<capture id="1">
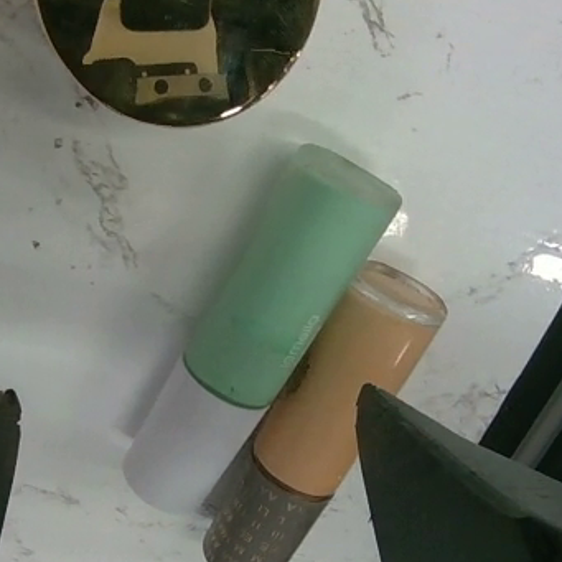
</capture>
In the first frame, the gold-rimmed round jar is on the left.
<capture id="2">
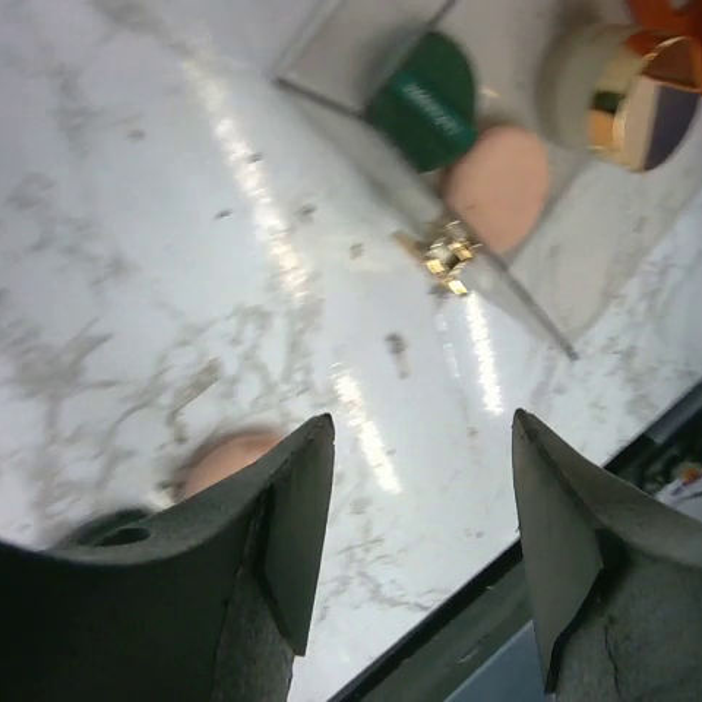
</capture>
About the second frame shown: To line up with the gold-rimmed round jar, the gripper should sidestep right.
